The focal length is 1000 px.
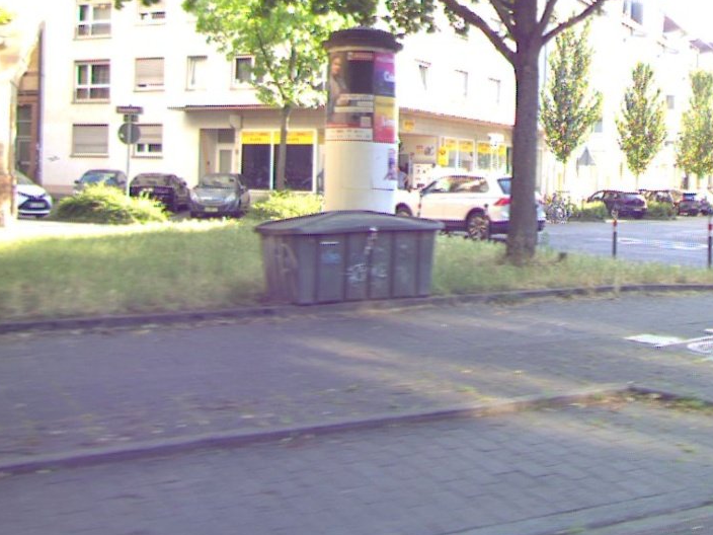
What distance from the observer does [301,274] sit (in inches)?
385

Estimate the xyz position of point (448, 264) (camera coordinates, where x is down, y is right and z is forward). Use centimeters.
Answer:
(-3, 107, 1149)

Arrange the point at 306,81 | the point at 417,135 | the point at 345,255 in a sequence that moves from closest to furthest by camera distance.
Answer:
the point at 345,255, the point at 306,81, the point at 417,135

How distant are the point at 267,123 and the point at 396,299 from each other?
101 feet

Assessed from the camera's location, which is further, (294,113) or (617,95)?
(617,95)

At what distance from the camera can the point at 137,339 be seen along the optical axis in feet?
27.3

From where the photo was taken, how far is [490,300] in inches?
405

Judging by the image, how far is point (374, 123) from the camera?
1922cm

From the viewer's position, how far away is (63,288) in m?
10.2

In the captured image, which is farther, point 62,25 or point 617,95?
point 617,95

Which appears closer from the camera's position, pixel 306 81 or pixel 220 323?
pixel 220 323

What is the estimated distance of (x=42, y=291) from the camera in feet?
32.3

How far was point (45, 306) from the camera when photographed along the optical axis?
900 cm

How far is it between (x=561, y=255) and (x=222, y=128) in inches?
1250

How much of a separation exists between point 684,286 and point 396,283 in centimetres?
380

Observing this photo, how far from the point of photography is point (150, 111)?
142ft

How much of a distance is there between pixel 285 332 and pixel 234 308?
101 cm

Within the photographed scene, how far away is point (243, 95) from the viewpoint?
134ft

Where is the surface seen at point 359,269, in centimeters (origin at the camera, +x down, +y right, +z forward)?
(1, 4, 1002)

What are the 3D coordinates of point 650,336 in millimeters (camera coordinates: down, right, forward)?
(586, 2566, 8552)

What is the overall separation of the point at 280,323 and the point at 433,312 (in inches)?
61.3

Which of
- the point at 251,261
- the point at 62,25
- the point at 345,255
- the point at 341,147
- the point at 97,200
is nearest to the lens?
the point at 345,255

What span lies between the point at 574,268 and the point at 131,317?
5.39 meters
